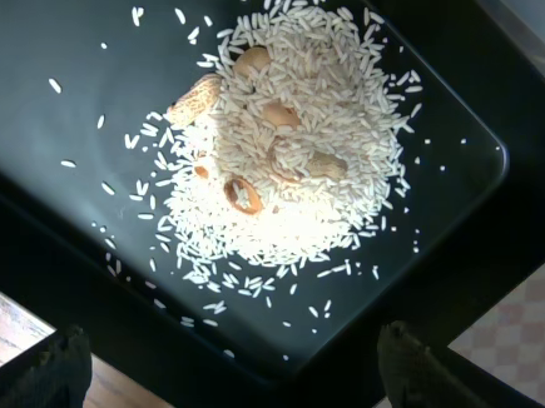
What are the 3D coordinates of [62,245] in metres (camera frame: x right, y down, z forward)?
(-0.099, 0.020, 0.182)

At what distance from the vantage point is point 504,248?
0.181 m

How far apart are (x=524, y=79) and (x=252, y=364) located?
17.5cm

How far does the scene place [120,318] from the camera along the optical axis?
179 millimetres

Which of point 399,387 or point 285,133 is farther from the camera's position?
point 285,133

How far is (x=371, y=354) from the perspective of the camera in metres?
0.198

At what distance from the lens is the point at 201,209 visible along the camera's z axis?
18.3 centimetres

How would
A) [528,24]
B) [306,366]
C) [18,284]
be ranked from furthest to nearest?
[306,366] > [528,24] > [18,284]

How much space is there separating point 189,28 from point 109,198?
0.268 feet

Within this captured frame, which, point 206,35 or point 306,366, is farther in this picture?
point 306,366

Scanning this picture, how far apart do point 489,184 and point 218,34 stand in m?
0.139

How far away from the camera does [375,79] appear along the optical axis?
17.5 centimetres

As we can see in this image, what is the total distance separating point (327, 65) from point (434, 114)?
5.3cm

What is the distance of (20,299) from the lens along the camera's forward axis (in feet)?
0.483

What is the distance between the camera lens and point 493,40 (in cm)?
14.5

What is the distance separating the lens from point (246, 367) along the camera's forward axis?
21.5 cm

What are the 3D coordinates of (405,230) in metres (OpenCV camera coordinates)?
(0.062, 0.013, 0.200)

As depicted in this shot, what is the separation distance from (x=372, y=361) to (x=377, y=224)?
2.51 inches

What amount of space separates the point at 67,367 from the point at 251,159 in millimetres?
107

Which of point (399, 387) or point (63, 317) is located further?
point (63, 317)

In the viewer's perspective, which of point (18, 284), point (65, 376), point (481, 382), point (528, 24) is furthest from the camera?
point (528, 24)

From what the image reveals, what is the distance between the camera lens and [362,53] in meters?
0.171

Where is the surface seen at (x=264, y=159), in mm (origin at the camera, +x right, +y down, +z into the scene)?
(-4, -19, 170)
